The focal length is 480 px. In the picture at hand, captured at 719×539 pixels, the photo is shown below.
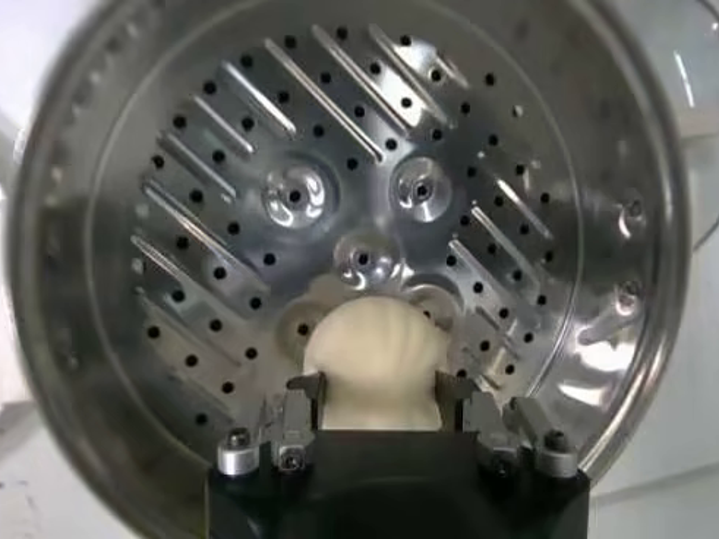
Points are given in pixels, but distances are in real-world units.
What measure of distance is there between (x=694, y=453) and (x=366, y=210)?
0.52m

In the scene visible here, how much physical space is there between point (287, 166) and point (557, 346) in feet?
0.62

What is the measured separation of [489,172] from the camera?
0.28 meters

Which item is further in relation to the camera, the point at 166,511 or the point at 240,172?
the point at 240,172

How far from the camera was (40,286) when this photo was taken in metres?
0.20

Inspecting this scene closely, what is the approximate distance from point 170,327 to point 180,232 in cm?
4.9

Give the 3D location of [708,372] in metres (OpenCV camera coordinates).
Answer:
(0.384, 0.114, 0.524)

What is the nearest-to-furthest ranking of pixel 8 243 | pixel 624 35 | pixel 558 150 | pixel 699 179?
pixel 8 243 → pixel 624 35 → pixel 558 150 → pixel 699 179

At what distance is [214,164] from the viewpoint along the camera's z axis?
243 mm

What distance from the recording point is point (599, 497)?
510 mm

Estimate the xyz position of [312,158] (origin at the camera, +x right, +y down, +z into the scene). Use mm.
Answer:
(-25, -58, 254)

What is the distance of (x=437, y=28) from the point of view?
25.5cm

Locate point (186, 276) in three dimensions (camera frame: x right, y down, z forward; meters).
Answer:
(-0.089, 0.003, 0.246)

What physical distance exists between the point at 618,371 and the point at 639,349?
15mm

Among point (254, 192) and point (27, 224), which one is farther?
point (254, 192)

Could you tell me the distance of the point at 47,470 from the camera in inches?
14.69

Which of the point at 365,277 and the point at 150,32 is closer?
the point at 150,32

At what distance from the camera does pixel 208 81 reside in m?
0.24

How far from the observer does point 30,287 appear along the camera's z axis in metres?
0.19

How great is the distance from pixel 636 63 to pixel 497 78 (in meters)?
0.07

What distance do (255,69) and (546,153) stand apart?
0.17 metres

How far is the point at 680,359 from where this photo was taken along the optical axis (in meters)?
0.51

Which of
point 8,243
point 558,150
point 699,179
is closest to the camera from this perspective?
point 8,243
